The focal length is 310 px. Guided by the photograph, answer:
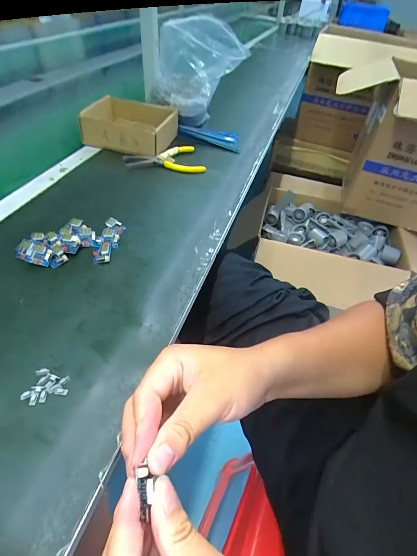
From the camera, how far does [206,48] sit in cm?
58.7

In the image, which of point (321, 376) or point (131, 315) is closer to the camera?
point (321, 376)

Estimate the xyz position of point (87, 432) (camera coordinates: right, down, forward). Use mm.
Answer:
(-105, 134, 268)

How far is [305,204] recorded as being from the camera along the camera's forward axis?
4.172 feet

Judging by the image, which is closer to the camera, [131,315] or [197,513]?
[131,315]

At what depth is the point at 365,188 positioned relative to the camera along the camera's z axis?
40.82 inches

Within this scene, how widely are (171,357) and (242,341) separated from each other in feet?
0.771

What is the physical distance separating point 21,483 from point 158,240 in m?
0.318

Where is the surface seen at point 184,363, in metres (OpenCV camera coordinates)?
(-0.019, 0.069, 0.251)

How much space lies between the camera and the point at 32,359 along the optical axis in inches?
12.05

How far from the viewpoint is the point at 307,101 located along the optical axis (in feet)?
5.047

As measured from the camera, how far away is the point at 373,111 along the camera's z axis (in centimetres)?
99.5

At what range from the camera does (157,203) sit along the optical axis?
1.836ft

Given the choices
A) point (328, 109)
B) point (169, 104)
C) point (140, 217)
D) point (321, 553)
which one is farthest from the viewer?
point (328, 109)

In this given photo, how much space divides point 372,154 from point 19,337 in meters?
1.016

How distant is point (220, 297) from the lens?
1.589 ft

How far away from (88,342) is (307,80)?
5.089 feet

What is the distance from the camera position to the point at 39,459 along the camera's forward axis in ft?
0.830

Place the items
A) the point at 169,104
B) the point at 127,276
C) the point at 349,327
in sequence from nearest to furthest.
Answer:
the point at 349,327 → the point at 127,276 → the point at 169,104

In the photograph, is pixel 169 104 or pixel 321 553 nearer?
pixel 321 553

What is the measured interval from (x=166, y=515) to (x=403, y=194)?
113.3cm

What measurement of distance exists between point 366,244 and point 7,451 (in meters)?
1.152

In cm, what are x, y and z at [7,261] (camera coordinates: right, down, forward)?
(-26.1, -2.2, 40.2)
